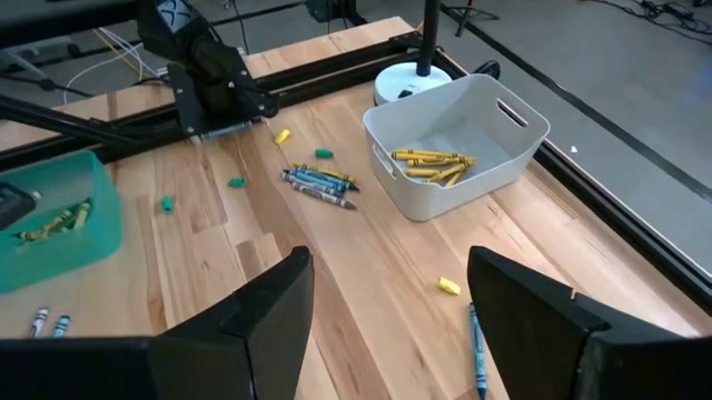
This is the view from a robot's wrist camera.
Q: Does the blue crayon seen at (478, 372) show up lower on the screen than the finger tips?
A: Yes.
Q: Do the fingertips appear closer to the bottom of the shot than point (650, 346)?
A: No.
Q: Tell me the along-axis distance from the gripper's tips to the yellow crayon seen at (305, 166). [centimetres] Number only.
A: 38.3
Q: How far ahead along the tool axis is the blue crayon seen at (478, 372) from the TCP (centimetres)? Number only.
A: 15.7
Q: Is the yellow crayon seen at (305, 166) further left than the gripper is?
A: Yes.
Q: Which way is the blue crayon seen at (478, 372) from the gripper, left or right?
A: right
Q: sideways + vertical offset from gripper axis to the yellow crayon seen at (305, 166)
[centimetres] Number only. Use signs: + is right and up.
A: (-9.0, -7.5)
